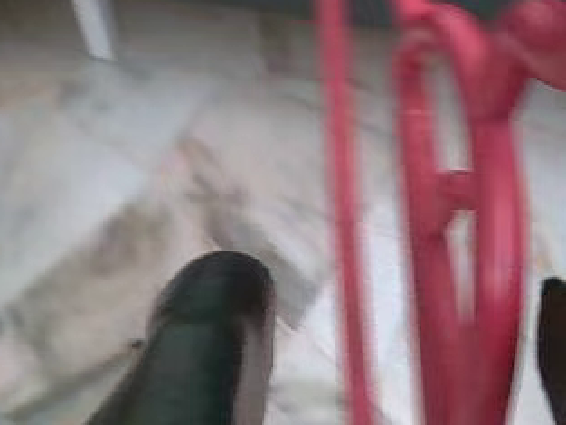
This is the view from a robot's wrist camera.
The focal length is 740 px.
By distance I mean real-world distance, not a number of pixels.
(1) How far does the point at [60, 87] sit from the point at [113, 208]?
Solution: around 260 mm
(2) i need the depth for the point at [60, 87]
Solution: around 1186 mm
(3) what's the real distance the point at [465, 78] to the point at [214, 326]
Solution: around 45 mm
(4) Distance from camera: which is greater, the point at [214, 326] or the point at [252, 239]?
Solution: the point at [252, 239]
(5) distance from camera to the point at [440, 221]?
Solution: around 102 mm
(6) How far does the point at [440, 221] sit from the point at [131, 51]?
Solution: around 1186 mm
